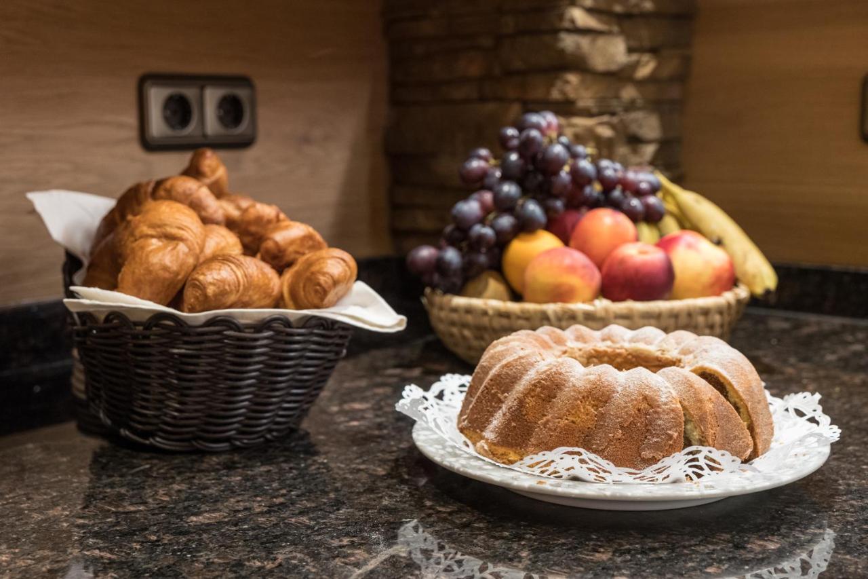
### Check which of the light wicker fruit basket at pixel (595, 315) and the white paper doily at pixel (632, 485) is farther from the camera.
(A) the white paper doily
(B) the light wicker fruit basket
B

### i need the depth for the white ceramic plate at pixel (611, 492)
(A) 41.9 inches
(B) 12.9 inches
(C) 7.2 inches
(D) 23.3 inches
A

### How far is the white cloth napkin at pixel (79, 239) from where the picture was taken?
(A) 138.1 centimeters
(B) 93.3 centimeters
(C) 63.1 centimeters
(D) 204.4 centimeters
A

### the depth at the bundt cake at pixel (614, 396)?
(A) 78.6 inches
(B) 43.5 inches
B

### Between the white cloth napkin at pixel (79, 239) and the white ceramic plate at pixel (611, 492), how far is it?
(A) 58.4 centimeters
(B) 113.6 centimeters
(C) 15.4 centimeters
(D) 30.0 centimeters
A

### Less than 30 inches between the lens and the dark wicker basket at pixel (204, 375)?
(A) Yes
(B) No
B

